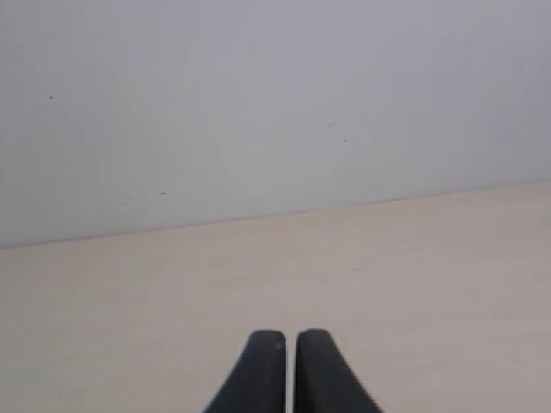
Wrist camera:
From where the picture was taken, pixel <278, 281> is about 22.7 in away.
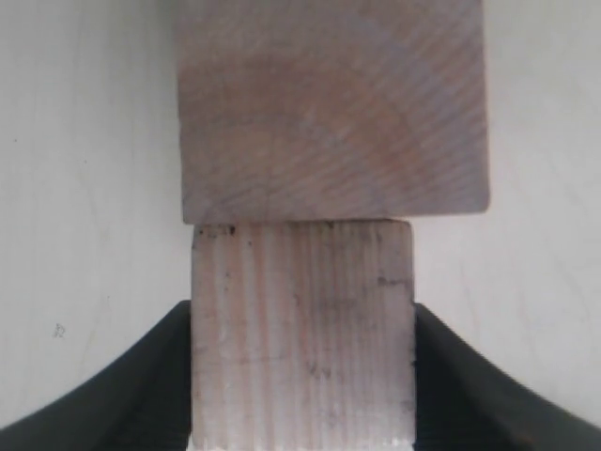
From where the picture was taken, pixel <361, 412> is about 3.8 in away.
